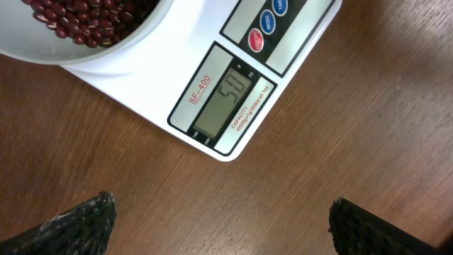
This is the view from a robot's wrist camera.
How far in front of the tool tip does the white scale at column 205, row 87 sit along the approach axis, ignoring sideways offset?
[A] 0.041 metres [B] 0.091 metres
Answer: [B]
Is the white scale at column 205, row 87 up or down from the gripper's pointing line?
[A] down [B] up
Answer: [B]
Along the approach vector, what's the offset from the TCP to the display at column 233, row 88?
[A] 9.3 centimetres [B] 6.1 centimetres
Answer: [A]
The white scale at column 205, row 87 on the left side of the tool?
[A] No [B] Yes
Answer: [B]
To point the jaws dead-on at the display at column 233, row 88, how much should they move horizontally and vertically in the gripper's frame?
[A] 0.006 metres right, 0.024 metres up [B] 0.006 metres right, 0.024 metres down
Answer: [A]
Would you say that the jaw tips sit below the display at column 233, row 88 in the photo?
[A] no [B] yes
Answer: [B]
